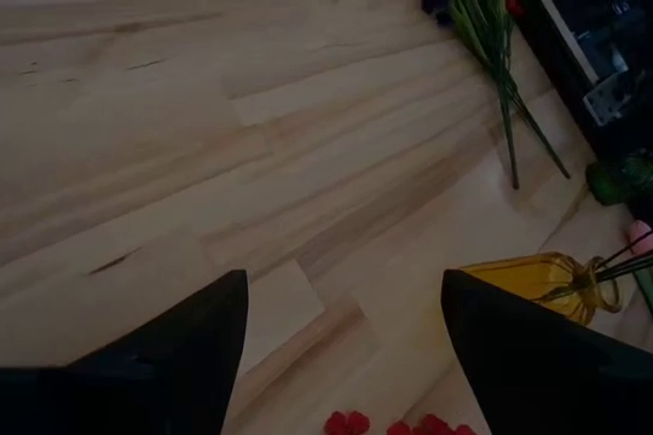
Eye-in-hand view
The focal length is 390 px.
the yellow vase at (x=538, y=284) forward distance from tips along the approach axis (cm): 14.2
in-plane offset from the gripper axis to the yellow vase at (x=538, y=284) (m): 0.147 to the right; 0.078 down
